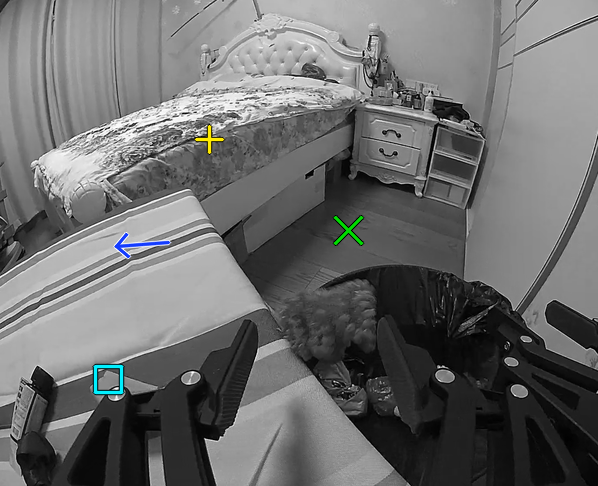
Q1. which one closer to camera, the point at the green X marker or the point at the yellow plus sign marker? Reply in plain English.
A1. the point at the yellow plus sign marker

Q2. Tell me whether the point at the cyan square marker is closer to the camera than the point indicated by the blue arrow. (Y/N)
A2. Y

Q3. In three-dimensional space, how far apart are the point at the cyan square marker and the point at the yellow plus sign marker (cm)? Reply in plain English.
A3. roughly 75.8 cm

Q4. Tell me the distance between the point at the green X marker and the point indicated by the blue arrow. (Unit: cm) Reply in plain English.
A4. They're about 122.0 cm apart.

